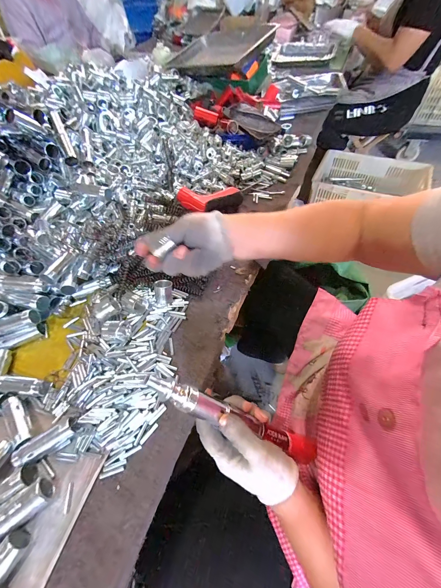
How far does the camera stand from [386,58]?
1062 mm

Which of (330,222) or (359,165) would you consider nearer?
(330,222)

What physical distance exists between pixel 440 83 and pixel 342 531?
193.9 cm

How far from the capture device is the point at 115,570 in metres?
0.239

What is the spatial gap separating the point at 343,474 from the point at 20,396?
41.3 cm

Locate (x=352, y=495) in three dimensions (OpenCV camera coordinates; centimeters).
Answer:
(11.5, 17.6, 20.8)

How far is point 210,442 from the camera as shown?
25.8 cm

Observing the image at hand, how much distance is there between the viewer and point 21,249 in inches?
16.68

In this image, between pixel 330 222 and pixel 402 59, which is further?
pixel 402 59

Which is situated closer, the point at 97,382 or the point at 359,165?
the point at 97,382

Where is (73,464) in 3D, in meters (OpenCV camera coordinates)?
(-0.179, 0.208, 0.292)

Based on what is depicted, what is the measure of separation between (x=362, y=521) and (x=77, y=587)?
10.91 inches

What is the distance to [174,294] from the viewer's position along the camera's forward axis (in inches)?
16.29

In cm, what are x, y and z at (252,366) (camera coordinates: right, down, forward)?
(12.3, 28.0, 92.7)

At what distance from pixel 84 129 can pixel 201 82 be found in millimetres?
509

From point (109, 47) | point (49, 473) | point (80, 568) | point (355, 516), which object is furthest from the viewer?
point (109, 47)

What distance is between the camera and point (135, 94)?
26.23 inches

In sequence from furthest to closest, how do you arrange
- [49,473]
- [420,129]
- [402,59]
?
[420,129] > [402,59] > [49,473]

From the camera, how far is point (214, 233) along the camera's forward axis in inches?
11.98

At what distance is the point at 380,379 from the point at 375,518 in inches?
4.19

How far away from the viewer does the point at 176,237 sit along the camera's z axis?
1.045ft

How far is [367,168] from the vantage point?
1.255 metres

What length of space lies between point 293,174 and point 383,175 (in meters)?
1.005
